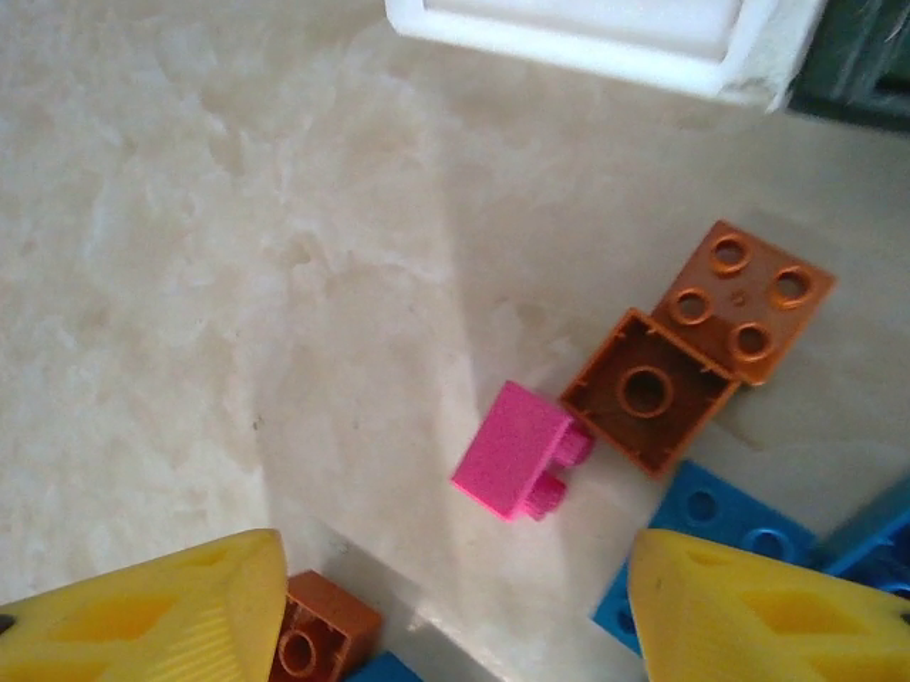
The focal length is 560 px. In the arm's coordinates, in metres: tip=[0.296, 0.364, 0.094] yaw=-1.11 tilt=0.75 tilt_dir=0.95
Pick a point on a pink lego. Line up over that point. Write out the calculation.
Pink lego: pixel (529, 439)
Where the gripper would land: (552, 519)
Gap right in the image ≈ -0.001 m
Gap up in the image ≈ 0.021 m
Image right, in the arm's axes = (cos(yaw), sin(yaw)) = (cos(-1.11), sin(-1.11)) = (0.445, -0.896)
Image up, in the arm's axes = (-sin(yaw), cos(yaw)) = (0.896, 0.445)
Move = gap right * image right + gap up * image up = -0.001 * (0.445, -0.896) + 0.021 * (0.896, 0.445) = (0.018, 0.010) m
New position = tip + move = (0.296, 0.364) + (0.018, 0.010) = (0.314, 0.374) m
Length of the move = sqrt(0.018^2 + 0.010^2) = 0.021 m
Lined up already (within 0.02 m)? 0.021 >= 0.02, so no
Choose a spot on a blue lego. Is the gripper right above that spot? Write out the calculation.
Blue lego: pixel (703, 507)
Where the gripper would land: (552, 519)
Gap right in the image ≈ 0.038 m
Gap up in the image ≈ 0.005 m
Image right, in the arm's axes = (cos(yaw), sin(yaw)) = (cos(-1.11), sin(-1.11)) = (0.445, -0.896)
Image up, in the arm's axes = (-sin(yaw), cos(yaw)) = (0.896, 0.445)
Move = gap right * image right + gap up * image up = 0.038 * (0.445, -0.896) + 0.005 * (0.896, 0.445) = (0.021, -0.032) m
New position = tip + move = (0.296, 0.364) + (0.021, -0.032) = (0.317, 0.332) m
Length of the move = sqrt(0.021^2 + (-0.032)^2) = 0.038 m
Lined up (within 0.02 m)? 0.038 >= 0.02, so no
